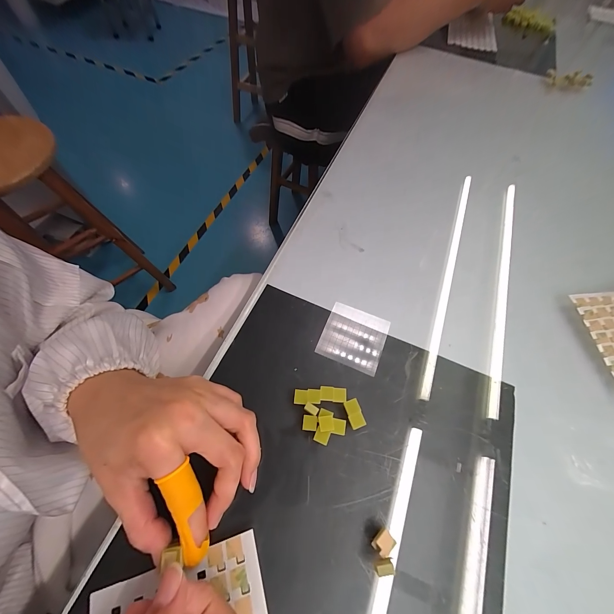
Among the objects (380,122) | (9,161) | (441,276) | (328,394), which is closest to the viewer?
(328,394)

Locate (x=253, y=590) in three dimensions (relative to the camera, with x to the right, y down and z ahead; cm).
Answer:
(-3.2, 17.0, 16.0)

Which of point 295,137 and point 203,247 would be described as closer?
point 295,137

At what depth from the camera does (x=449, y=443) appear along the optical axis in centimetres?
88.7

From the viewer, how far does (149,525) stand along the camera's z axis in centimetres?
15.7

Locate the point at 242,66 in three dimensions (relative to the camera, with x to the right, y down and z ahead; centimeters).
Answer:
(-37.6, -140.0, 155.7)

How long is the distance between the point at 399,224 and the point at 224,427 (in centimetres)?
108.3

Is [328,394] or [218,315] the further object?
[218,315]

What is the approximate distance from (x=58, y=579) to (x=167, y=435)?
24.3 centimetres

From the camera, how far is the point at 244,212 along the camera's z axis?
1.773m

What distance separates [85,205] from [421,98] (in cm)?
92.8

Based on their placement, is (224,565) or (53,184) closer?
(224,565)

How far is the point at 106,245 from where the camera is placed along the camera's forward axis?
1.138m

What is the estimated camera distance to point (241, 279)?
1.011 feet

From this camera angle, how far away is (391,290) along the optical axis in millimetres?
1298

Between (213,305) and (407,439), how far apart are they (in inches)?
29.57

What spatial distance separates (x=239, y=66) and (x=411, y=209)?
1.410m

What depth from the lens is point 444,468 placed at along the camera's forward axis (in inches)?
33.81

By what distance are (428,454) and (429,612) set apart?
0.369m

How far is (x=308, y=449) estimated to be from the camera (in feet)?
0.653

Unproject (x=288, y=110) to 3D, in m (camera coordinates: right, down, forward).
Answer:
(-0.061, -0.647, 0.880)

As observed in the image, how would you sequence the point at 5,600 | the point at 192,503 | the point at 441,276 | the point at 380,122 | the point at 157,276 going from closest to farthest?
1. the point at 192,503
2. the point at 5,600
3. the point at 380,122
4. the point at 157,276
5. the point at 441,276

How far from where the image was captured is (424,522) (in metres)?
0.811
